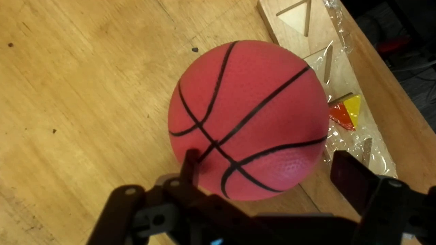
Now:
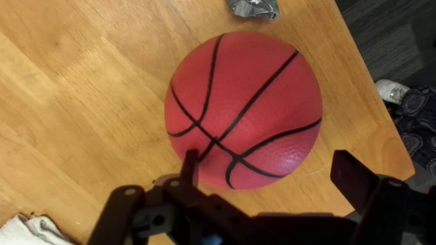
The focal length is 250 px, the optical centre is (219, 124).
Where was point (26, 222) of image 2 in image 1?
out of view
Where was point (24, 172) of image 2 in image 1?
out of view
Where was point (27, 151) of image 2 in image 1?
out of view
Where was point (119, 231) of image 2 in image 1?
on the gripper
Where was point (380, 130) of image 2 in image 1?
out of view
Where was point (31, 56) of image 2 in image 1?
out of view
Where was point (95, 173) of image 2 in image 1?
out of view
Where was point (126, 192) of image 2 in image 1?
on the gripper
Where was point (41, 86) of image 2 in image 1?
out of view
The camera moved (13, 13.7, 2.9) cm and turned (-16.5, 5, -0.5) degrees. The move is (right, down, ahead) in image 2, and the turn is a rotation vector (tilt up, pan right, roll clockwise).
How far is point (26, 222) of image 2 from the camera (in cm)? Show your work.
Same point in image 1: out of view, so can't triangulate
Depth by eye ≈ 31.9 cm
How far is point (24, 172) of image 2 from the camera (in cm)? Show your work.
Same point in image 1: out of view, so can't triangulate
Depth by eye ≈ 30.5 cm
